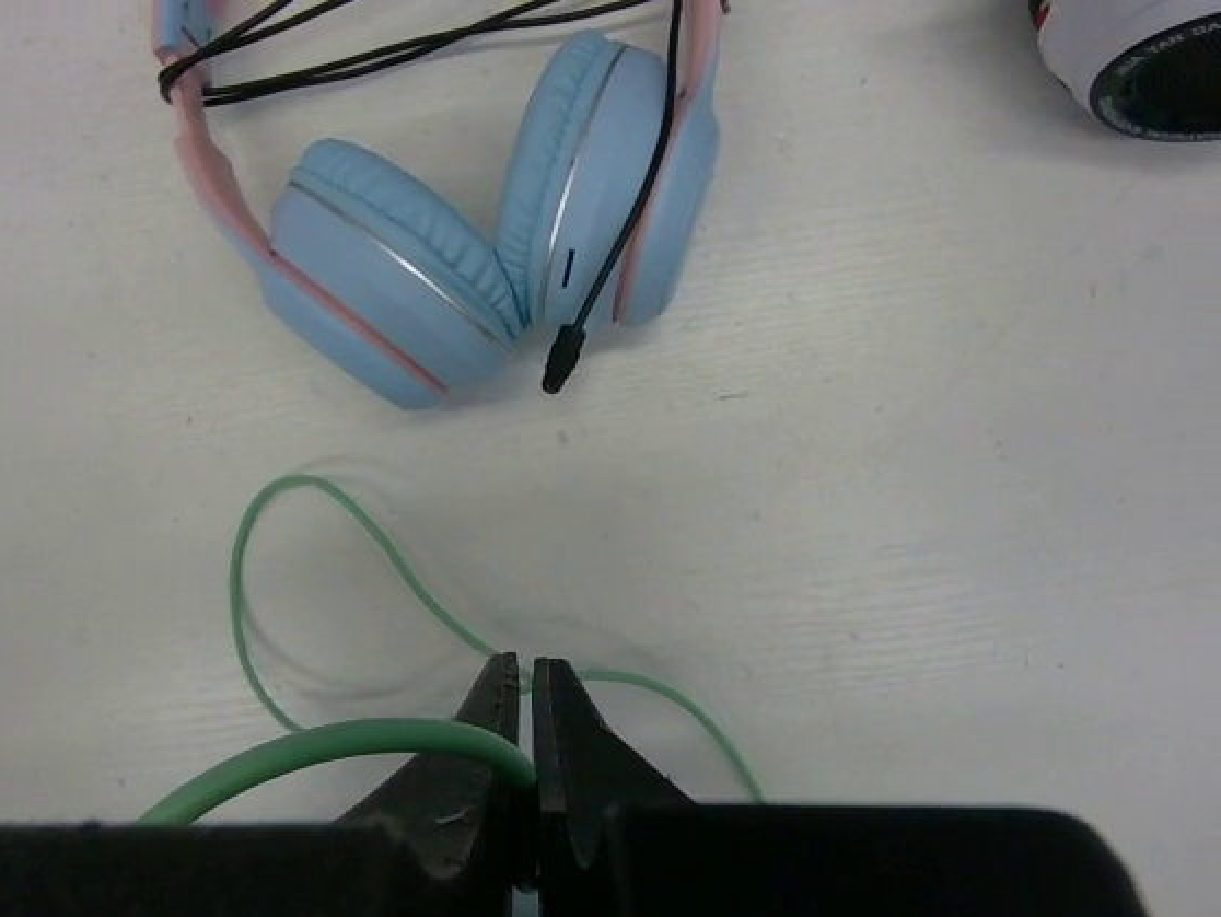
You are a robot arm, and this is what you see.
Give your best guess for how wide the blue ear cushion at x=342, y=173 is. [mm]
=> about 20 mm
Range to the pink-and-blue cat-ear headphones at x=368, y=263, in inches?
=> about 9.1 in
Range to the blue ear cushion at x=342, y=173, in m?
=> about 0.235 m
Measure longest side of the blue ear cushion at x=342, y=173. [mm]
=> about 72 mm
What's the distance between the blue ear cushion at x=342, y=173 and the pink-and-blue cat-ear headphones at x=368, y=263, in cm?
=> about 2.7 cm
